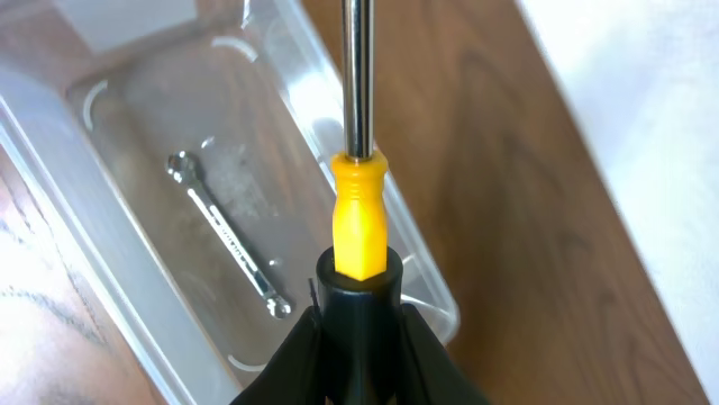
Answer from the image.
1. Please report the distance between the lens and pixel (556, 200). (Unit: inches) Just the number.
16.8
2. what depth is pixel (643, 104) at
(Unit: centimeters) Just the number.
34.8
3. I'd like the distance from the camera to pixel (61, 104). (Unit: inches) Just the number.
11.1
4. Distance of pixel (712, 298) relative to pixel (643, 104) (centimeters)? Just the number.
24.4
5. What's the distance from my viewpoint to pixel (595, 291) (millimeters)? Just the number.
439
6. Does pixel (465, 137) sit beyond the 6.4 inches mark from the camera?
yes
